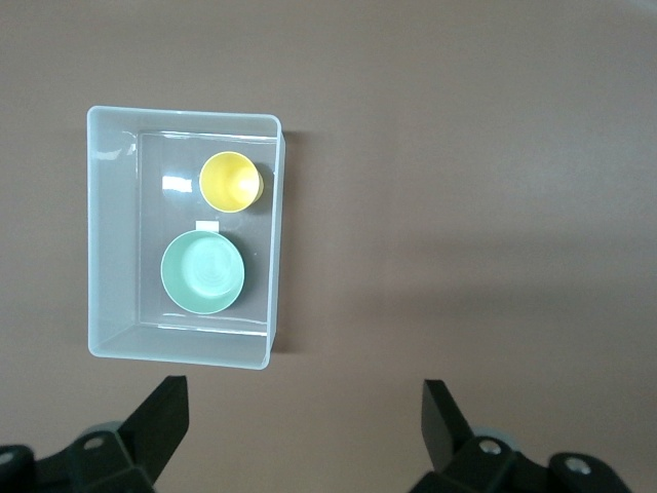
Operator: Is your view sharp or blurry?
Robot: Mostly sharp.
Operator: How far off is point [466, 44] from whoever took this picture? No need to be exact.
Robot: approximately 558 millimetres
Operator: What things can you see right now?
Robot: A clear bin, a yellow cup, a mint-green bowl and gripper fingers.
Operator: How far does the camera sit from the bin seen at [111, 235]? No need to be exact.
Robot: approximately 547 millimetres
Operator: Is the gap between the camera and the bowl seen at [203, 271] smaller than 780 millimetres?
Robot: yes
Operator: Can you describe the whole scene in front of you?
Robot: I'm looking down at a plain brownish-grey surface with a pale, see-through rectangular bin on the left. Inside the bin are a round yellow container and a wider mint-green one below it. The two black fingers of my gripper show at the bottom edge.
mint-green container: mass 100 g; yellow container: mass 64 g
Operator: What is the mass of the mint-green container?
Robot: The mint-green container has a mass of 100 g.
